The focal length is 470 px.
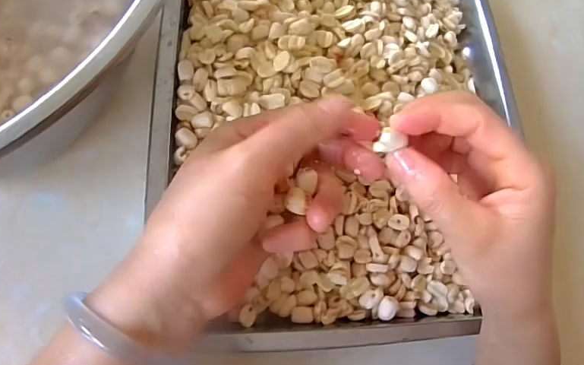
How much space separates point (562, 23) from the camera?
0.480 metres

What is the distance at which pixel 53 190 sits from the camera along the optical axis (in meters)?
0.286

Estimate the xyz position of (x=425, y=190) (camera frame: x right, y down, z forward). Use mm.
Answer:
(61, 3, 208)

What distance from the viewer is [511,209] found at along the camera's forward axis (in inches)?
7.94

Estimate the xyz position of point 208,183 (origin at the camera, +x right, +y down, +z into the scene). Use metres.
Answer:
(-0.035, 0.001, 0.193)

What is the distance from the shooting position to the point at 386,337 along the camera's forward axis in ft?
0.929

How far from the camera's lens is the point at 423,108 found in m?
0.208

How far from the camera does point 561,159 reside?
40.7 cm

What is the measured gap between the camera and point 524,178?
19.9 cm

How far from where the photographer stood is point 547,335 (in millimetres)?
230

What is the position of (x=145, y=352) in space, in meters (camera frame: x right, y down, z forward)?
(-0.067, 0.078, 0.197)

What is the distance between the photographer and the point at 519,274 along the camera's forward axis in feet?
0.691
